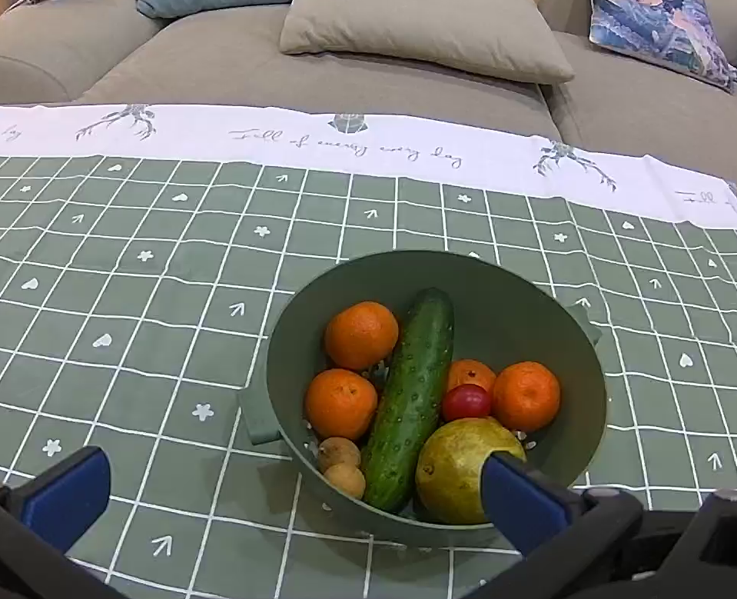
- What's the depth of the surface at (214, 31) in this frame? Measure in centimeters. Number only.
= 91.5
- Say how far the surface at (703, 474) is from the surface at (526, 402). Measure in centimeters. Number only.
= 16.9
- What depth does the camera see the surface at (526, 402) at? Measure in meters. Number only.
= 0.334
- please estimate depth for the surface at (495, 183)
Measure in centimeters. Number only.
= 61.5
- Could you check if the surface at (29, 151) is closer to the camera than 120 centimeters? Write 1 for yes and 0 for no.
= 1
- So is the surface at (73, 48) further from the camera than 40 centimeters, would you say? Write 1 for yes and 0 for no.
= 1
